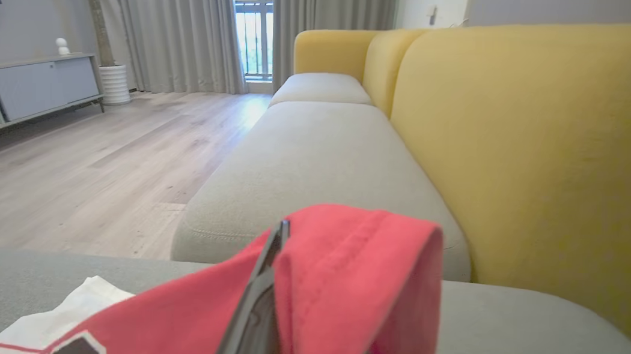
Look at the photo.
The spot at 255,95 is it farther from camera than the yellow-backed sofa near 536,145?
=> Yes.
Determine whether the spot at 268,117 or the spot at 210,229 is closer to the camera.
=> The spot at 210,229.
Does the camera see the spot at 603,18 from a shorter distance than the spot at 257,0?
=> Yes.
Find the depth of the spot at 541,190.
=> 0.442 m.
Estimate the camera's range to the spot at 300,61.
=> 2.570 m.
